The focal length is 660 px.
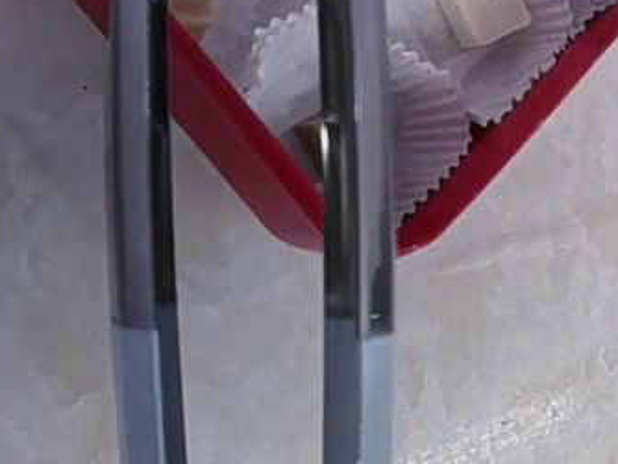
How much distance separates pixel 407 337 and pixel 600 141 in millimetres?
116

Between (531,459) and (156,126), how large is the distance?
0.766 ft

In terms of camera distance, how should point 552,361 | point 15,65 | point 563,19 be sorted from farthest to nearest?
point 552,361
point 563,19
point 15,65

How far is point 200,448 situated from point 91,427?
0.117 feet

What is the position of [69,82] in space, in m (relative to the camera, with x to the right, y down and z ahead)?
(-0.073, -0.046, 0.187)

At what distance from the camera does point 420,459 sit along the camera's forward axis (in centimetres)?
22.6

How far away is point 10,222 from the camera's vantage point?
0.598 ft

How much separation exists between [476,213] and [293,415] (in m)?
0.096

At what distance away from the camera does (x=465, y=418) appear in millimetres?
232

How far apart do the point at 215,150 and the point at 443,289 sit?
9.6 cm

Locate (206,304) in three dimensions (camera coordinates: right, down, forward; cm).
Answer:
(-3.2, 2.3, 20.1)

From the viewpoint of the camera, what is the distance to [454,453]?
0.231 m

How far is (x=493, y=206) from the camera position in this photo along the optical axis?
0.234m

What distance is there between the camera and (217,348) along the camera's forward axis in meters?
0.203

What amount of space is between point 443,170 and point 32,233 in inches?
4.95

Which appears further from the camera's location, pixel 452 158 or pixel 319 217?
pixel 452 158

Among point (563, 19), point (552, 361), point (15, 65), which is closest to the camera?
point (15, 65)

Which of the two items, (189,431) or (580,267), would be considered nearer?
(189,431)

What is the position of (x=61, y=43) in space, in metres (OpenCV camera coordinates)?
(-0.076, -0.058, 0.186)

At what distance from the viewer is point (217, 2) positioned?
19.7cm

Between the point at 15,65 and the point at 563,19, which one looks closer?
the point at 15,65

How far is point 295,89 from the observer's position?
201 mm

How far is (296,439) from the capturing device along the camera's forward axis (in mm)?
211
